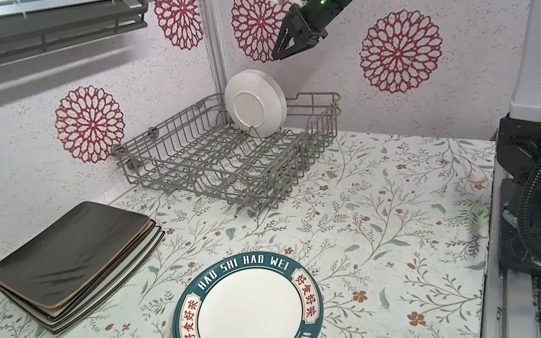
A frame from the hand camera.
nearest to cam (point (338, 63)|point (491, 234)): point (491, 234)
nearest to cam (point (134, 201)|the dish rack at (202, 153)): point (134, 201)
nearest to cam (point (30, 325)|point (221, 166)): point (30, 325)
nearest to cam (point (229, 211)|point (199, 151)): point (229, 211)
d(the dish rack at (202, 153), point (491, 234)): 65 centimetres
